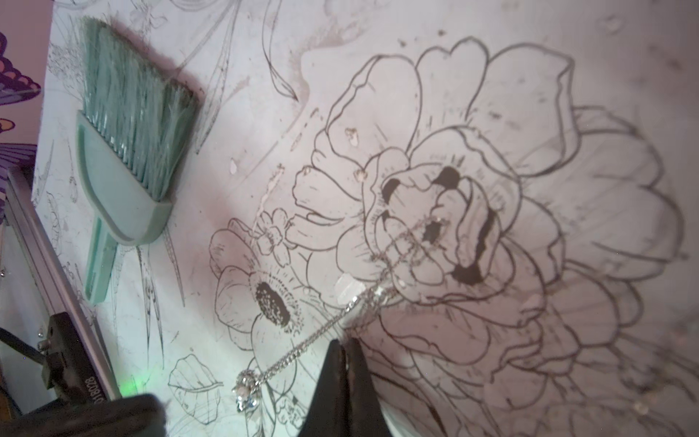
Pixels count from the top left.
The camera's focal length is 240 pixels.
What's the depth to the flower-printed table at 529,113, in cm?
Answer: ~6.8 centimeters
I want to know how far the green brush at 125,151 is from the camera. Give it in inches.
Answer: ~6.1 inches
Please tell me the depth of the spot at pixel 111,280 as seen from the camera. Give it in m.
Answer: ~0.199 meters
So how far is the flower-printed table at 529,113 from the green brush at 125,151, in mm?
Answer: ~209 millimeters
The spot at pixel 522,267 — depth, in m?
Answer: ~0.071 meters
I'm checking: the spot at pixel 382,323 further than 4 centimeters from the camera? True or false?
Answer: true
